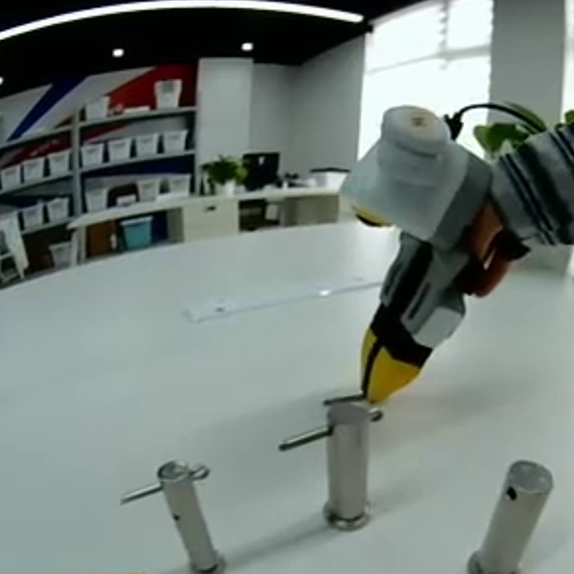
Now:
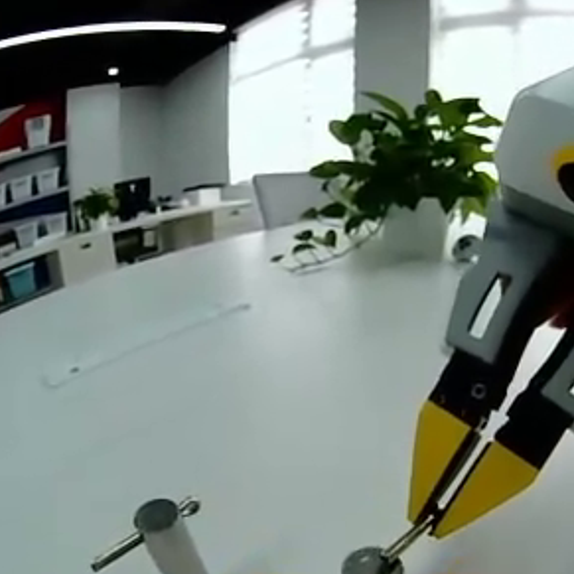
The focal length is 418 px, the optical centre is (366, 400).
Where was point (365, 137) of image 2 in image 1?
[506, 145]
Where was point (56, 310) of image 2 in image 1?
[189, 257]
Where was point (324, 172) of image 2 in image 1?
hidden
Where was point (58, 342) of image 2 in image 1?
[197, 285]
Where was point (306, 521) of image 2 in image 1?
[444, 463]
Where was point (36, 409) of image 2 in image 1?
[178, 336]
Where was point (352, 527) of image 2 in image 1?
[483, 474]
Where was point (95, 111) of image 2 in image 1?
[227, 82]
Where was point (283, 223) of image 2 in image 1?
hidden
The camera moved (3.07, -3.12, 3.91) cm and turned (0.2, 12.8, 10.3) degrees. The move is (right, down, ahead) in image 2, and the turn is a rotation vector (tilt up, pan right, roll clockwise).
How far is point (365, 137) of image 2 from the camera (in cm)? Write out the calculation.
In image 1: (506, 145)
Lens distortion: too large to triangulate
Depth ≈ 73.4 cm
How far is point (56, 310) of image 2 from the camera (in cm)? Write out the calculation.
In image 1: (189, 257)
Lens distortion: too large to triangulate
Depth ≈ 62.4 cm
